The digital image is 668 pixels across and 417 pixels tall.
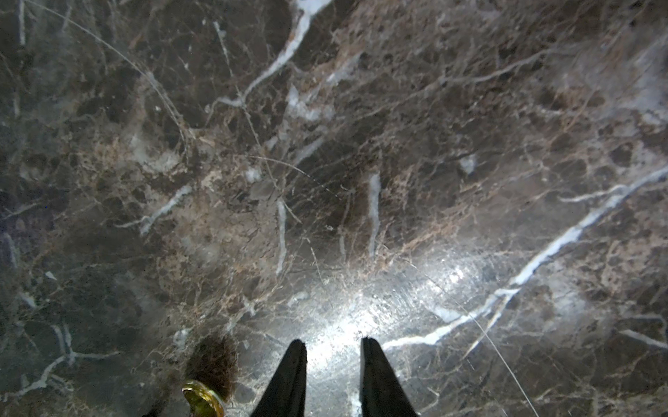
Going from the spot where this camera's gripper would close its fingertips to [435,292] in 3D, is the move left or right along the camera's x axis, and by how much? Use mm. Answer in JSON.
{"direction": "right", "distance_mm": 57}

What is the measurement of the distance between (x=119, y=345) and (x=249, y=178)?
15.4 centimetres

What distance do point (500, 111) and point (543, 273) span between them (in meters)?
0.080

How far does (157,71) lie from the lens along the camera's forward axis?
12.5 centimetres

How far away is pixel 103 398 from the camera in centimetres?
17.9

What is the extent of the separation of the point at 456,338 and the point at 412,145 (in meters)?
0.103

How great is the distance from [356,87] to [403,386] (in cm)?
16.1

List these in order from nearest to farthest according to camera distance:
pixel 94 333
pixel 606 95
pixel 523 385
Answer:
pixel 606 95
pixel 523 385
pixel 94 333

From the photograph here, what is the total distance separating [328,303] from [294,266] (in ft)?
0.095

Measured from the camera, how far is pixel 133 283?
0.506 ft

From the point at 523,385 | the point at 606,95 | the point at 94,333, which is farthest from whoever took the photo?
the point at 94,333

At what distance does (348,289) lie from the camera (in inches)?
5.31

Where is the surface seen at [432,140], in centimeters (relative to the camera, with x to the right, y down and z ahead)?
(5.0, -3.3, 11.4)

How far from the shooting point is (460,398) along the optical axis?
0.455 ft

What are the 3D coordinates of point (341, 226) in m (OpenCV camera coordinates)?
(0.006, 0.006, 0.128)

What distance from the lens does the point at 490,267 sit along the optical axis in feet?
0.400

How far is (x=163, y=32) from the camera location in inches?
4.77

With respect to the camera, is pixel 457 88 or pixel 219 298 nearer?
pixel 457 88

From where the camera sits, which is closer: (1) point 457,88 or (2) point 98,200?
(1) point 457,88

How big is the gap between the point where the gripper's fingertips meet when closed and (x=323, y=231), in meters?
0.055

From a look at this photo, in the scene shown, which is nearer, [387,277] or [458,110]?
[458,110]

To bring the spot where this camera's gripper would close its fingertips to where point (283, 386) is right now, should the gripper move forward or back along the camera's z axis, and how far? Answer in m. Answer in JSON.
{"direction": "back", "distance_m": 0.028}

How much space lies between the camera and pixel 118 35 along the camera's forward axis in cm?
12.4

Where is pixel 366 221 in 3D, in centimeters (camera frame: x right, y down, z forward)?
(2.0, 0.4, 12.6)

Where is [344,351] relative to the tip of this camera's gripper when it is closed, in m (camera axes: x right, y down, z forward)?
(0.008, 0.028, 0.048)

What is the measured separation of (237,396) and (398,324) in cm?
12.2

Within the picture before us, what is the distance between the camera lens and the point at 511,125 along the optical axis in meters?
0.108
